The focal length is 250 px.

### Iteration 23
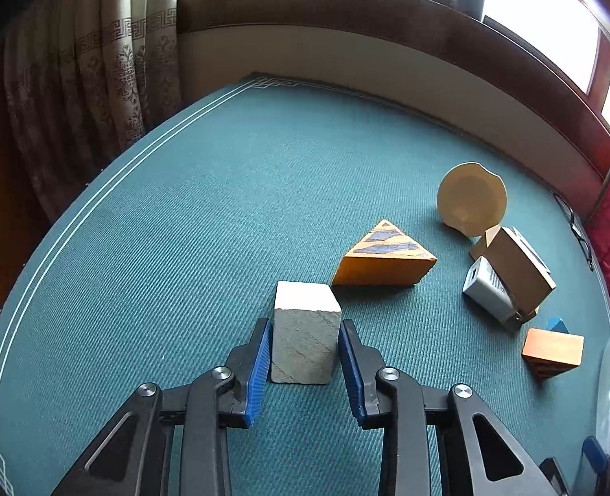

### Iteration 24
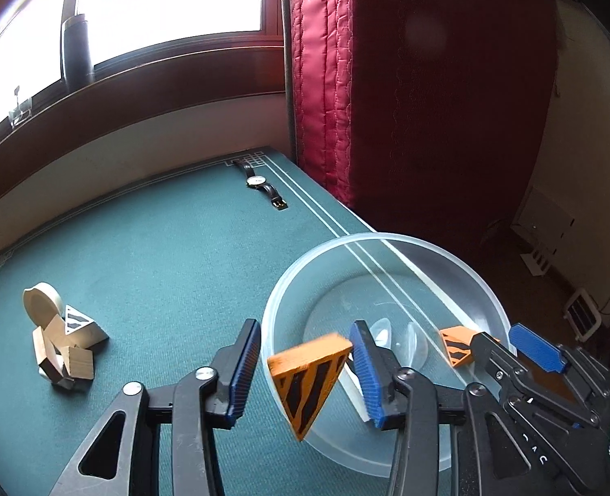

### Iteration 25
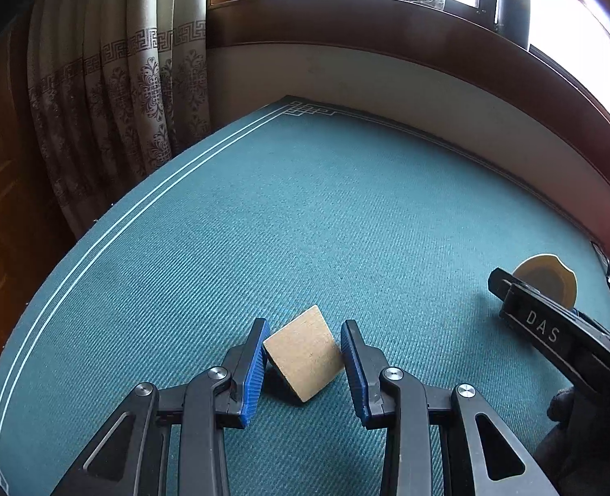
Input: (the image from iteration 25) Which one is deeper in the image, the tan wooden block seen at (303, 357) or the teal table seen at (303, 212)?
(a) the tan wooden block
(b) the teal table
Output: b
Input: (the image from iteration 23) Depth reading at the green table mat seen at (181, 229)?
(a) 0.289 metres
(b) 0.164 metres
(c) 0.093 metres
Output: b
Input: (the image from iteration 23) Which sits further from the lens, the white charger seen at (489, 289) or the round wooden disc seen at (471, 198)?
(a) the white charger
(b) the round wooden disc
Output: b
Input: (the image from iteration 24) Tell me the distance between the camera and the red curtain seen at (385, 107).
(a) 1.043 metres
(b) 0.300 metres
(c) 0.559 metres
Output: b
